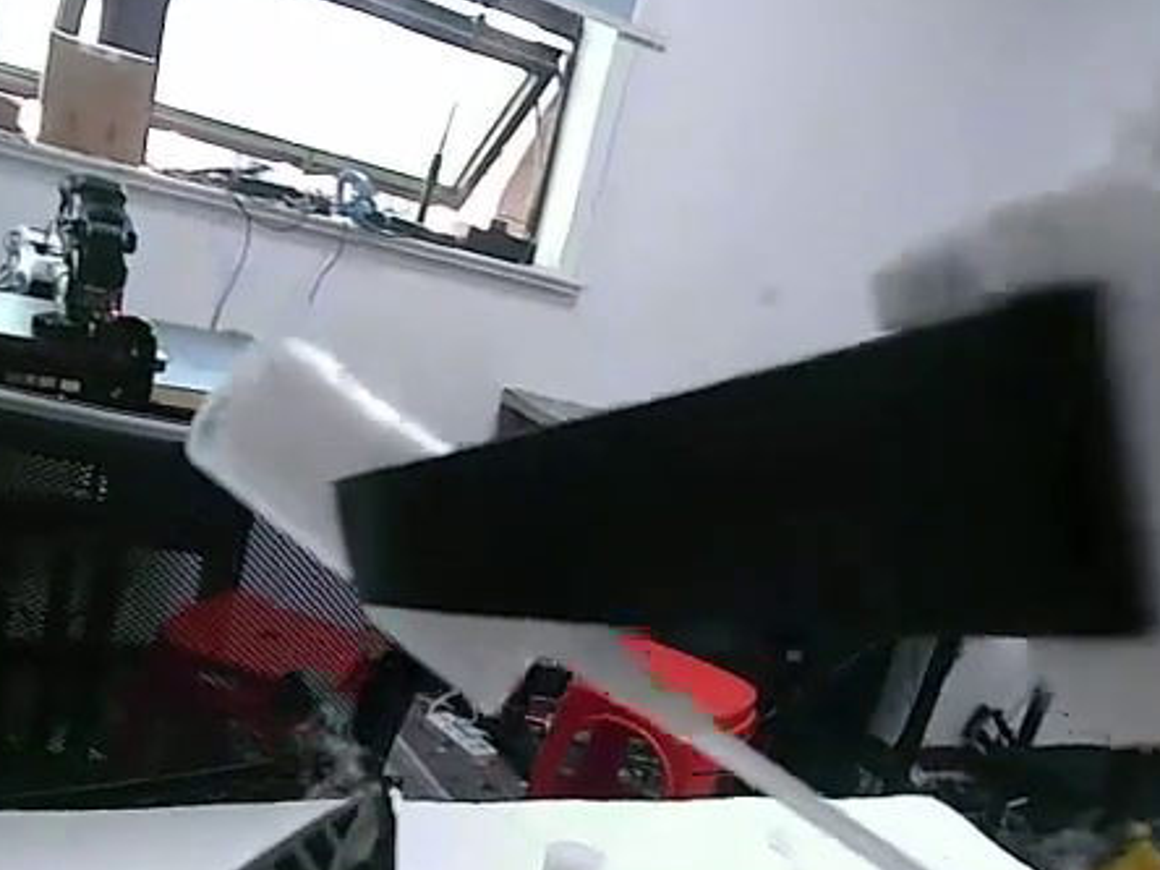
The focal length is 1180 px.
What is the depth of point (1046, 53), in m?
2.565
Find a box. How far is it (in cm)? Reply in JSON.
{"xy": [97, 90], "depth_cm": 180.0}
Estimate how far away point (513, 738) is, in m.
2.231
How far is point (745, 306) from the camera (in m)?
2.492
